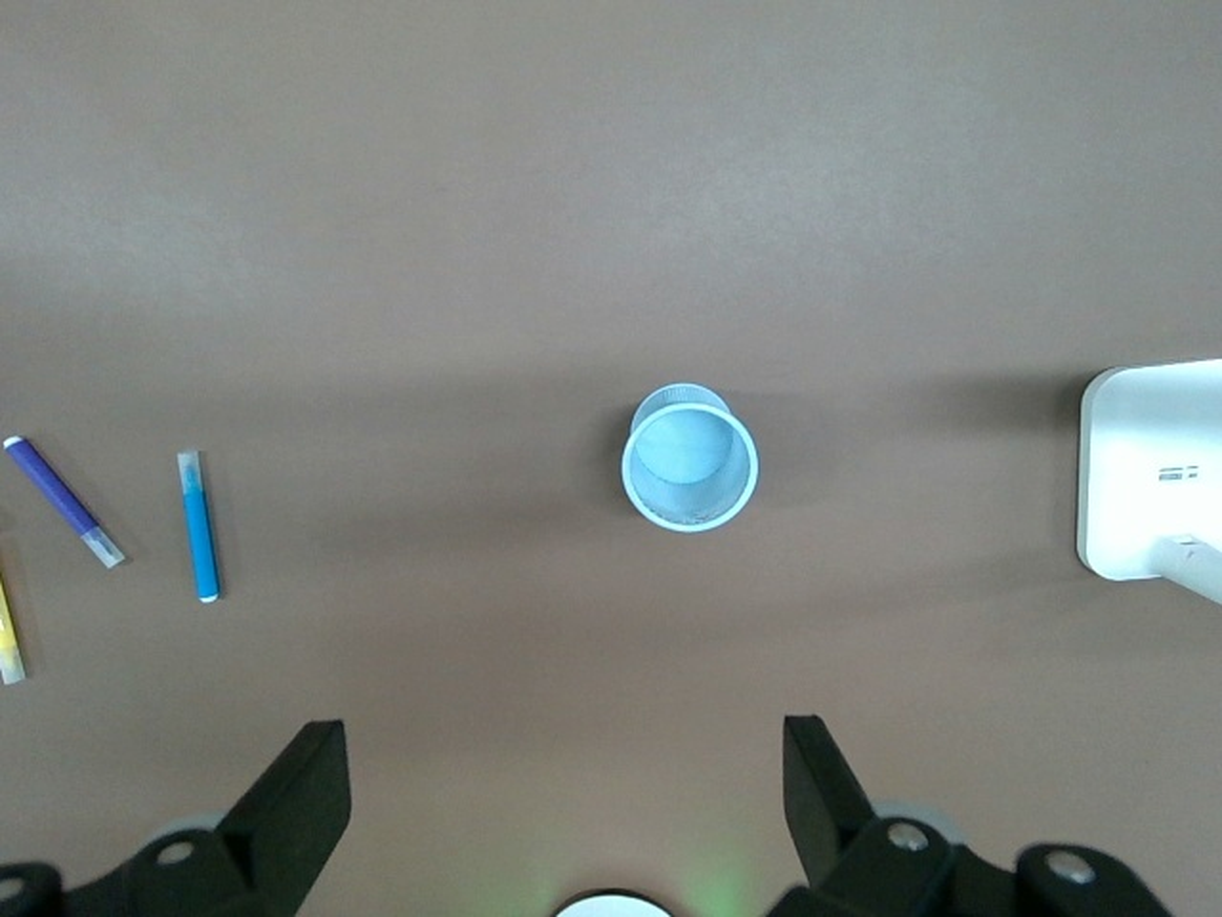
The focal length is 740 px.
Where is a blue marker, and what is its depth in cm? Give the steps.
Pixel: (199, 526)
Edges: (186, 451), (210, 602)
Size in the image = sqrt((210 - 186)^2 + (602 - 451)^2) = 153 px
Real size: about 13.2 cm
Distance from the camera = focal length * real size / size in the image = 740 * 13.2 / 153 = 63.8 cm
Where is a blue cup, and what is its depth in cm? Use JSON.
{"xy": [690, 463], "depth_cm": 57.7}
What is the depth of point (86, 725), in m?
0.68
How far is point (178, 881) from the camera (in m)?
0.10
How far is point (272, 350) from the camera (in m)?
0.58
